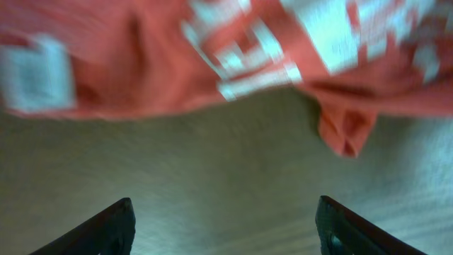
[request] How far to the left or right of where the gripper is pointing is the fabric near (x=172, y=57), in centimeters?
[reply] Estimate: 3.1 centimeters to the left.
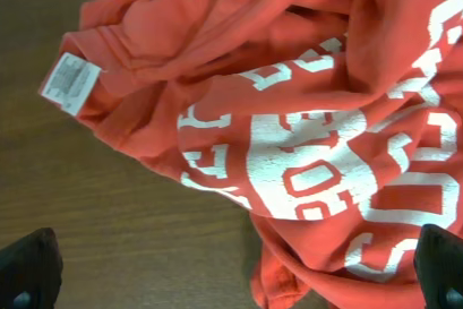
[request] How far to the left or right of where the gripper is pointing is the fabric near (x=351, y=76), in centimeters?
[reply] Estimate: 5.9 centimeters to the right.
